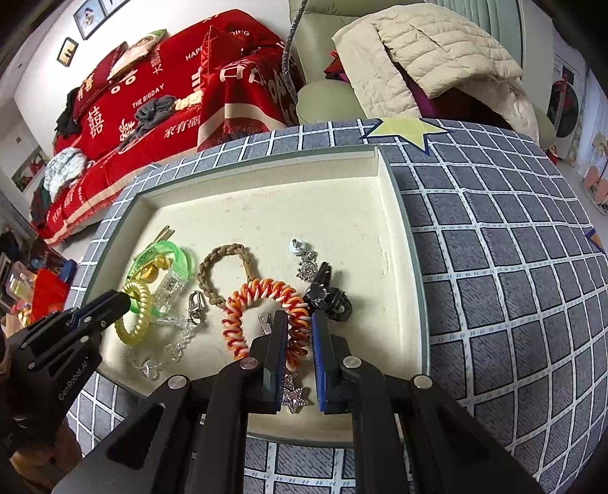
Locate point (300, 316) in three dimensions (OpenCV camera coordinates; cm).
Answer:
(0.1, 3.0, 12.0)

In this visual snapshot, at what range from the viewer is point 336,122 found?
0.908 ft

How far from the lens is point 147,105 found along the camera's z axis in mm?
912

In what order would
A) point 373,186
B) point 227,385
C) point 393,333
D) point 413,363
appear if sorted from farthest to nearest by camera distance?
point 373,186, point 393,333, point 413,363, point 227,385

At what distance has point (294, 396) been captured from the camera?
119mm

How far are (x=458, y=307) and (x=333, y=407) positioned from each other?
117mm

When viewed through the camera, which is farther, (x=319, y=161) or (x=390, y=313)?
(x=319, y=161)

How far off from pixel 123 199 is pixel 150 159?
0.734 meters

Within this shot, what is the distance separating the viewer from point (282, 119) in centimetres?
70.1

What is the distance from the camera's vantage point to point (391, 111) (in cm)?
39.3

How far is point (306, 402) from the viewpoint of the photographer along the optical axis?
4.63 inches

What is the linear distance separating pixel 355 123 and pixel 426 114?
25.5 cm

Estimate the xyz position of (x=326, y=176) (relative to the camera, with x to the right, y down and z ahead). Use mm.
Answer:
(28, -79, 213)

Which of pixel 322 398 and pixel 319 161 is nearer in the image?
pixel 322 398

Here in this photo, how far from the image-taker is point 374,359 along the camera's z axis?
124mm

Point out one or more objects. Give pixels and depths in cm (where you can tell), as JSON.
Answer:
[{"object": "brown braided band", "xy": [224, 253]}, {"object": "star charm", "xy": [293, 397], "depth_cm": 11.9}, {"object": "yellow spiral hair tie", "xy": [143, 304]}, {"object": "metal clasp", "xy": [195, 310], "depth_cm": 16.6}, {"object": "rhinestone earring", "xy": [305, 261], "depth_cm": 16.8}, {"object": "orange-and-white spiral hair tie", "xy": [258, 294]}]

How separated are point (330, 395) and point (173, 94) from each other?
1.635 m

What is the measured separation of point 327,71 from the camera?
62.4 cm
